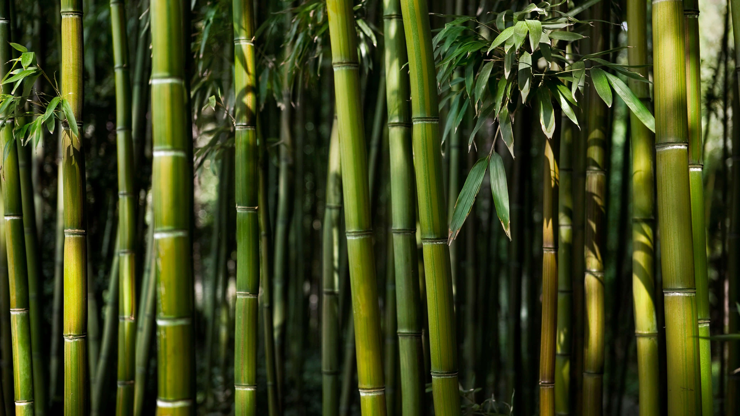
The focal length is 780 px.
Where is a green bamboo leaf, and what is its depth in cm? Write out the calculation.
Location: (467, 197)
Edges: (448, 243), (486, 156)
Apparent size = √((486 - 448)² + (243 - 156)²) = 95 px
Actual size ≈ 18.6 cm
Depth = focal length × actual size / apparent size = 780 × 18.6 / 95 = 152.7 cm
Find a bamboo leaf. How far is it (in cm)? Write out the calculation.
Location: (499, 191)
Edges: (494, 152), (510, 241)
Apparent size = √((510 - 494)² + (241 - 152)²) = 90 px
Actual size ≈ 17.4 cm
Depth = focal length × actual size / apparent size = 780 × 17.4 / 90 = 150.8 cm
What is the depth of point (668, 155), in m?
1.439
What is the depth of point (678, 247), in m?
1.448
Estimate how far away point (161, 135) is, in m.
1.372
